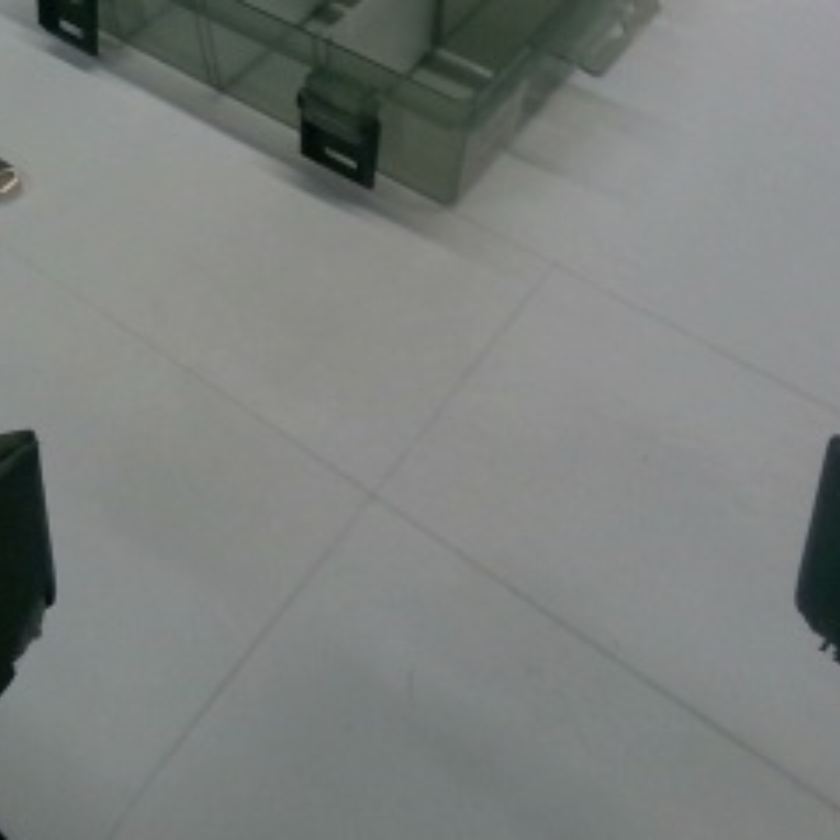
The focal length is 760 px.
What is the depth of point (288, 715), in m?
0.171
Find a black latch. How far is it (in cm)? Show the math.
Position in the image: (334, 99)
Opposite edges: (339, 78), (339, 173)
Size in pixels = 173 - 78 = 95 px
True size ≈ 2.8 cm
Distance = focal length · true size / size in pixels = 760 · 2.8 / 95 = 22.4 cm
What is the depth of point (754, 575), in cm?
18.4
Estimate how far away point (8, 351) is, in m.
0.218
